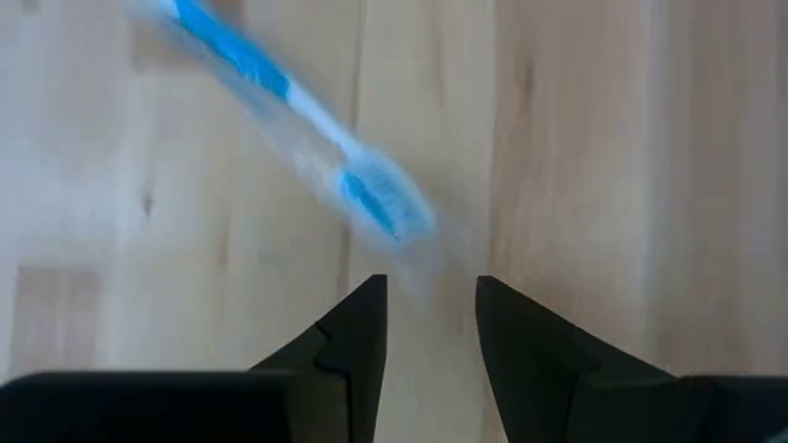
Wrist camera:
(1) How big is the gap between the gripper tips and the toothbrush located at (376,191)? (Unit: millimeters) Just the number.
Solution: 36
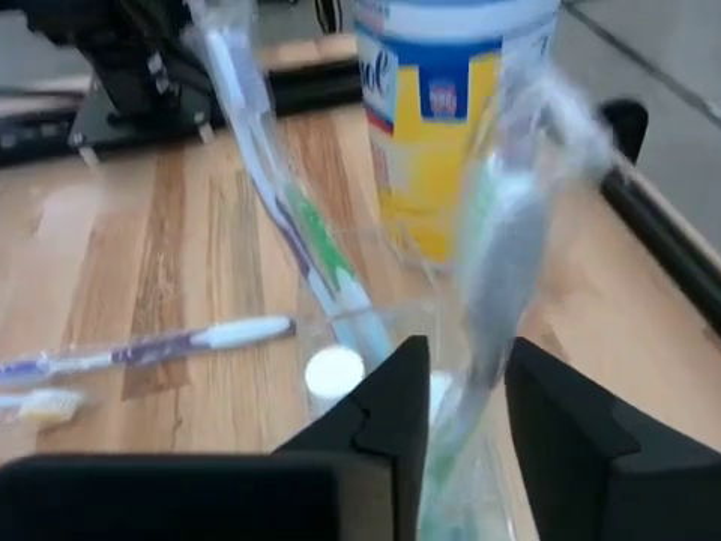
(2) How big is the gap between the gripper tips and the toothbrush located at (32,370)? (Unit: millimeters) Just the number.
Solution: 313
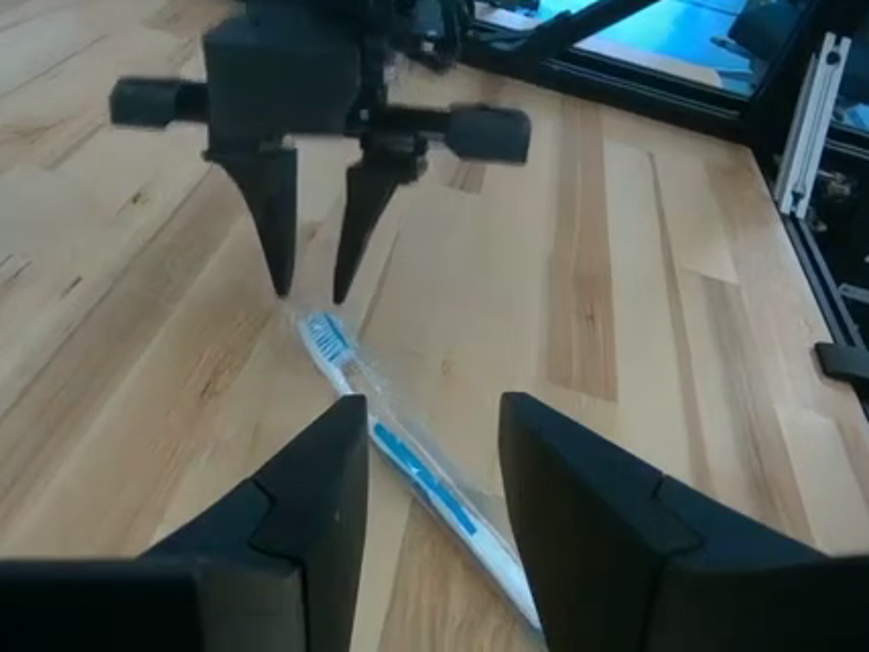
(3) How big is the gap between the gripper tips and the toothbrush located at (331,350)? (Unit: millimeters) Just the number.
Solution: 202
